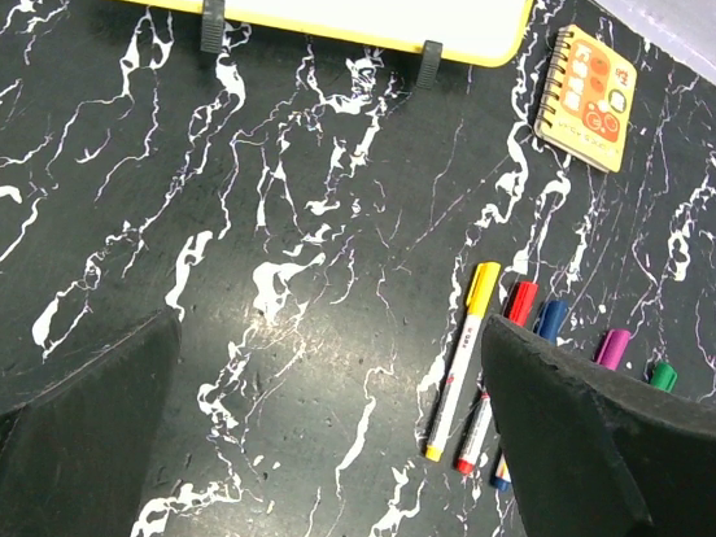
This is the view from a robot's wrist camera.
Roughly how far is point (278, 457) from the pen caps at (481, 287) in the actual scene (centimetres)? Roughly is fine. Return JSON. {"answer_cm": 18}
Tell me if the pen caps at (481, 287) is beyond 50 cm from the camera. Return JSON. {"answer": false}
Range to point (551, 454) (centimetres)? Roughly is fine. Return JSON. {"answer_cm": 10}
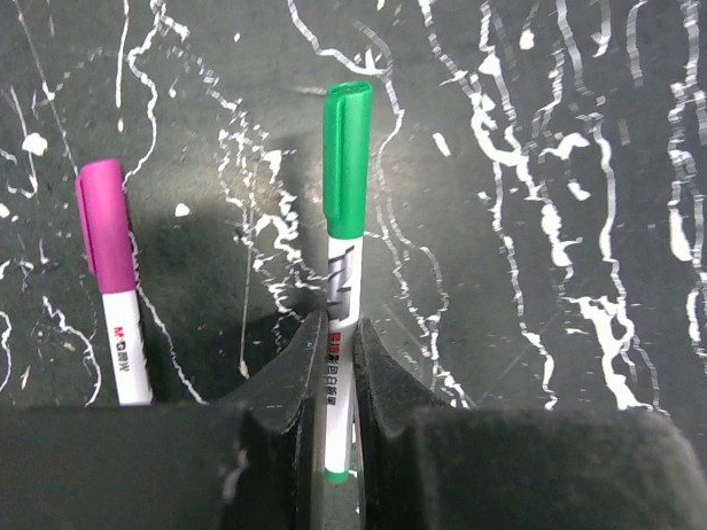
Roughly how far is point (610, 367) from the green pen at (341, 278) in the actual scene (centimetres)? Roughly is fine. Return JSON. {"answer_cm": 15}
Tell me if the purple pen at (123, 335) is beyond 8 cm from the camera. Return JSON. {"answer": true}
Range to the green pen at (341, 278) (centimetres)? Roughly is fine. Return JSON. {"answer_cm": 13}
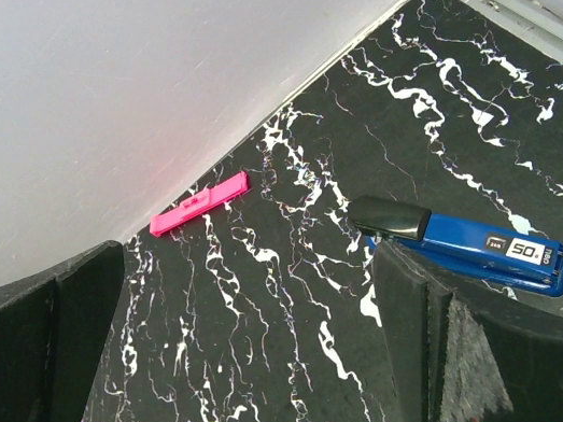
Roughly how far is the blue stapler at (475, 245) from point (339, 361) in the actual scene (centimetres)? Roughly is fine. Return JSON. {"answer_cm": 15}
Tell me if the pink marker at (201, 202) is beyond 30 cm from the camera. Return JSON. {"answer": true}
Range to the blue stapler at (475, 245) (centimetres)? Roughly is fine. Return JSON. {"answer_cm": 29}
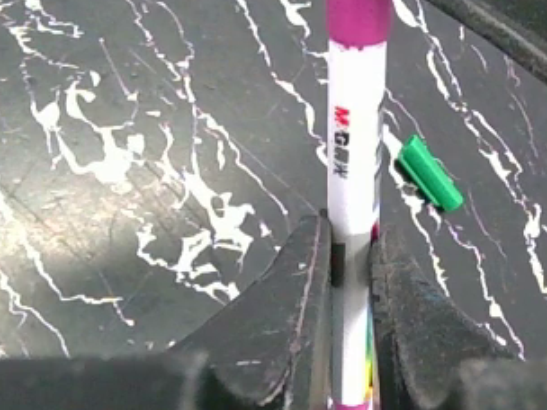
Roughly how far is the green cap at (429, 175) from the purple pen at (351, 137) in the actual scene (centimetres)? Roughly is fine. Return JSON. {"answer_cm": 22}
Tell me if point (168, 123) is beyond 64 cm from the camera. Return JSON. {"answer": false}
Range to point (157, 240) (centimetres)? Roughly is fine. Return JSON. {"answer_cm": 28}
